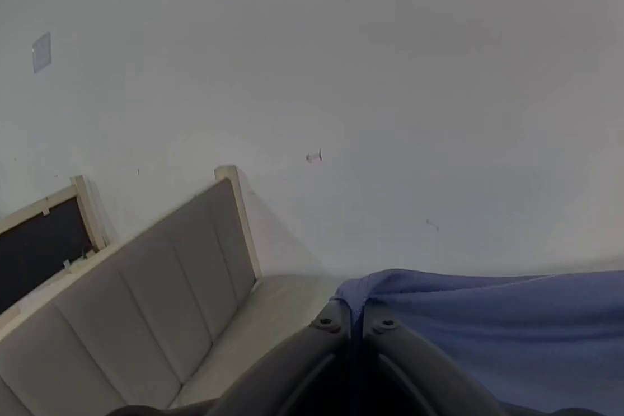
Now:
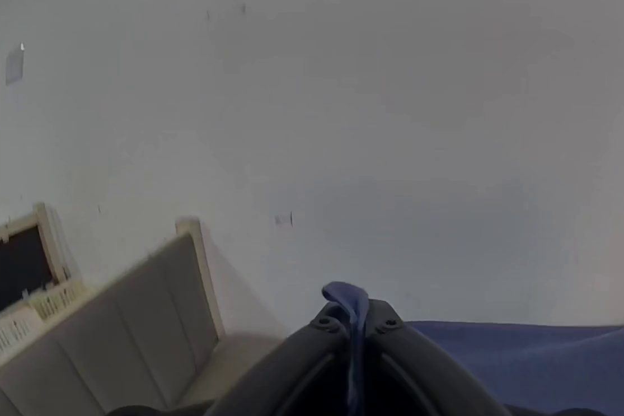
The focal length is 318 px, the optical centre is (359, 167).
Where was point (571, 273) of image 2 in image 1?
[575, 198]
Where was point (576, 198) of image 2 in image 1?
[574, 126]
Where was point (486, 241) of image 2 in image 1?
[494, 166]
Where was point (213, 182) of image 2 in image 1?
[247, 130]
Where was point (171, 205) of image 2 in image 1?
[208, 157]
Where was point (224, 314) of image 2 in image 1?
[260, 255]
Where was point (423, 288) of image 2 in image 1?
[441, 213]
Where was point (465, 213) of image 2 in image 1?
[473, 141]
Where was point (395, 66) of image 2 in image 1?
[403, 15]
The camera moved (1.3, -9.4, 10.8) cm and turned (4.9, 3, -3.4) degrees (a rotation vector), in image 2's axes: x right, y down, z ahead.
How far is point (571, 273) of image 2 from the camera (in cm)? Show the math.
In image 1: (575, 198)
Lens distortion: too large to triangulate
Depth by eye ≈ 72.9 cm
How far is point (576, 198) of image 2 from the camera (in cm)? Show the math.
In image 1: (574, 126)
Lens distortion: too large to triangulate
Depth by eye ≈ 69.3 cm
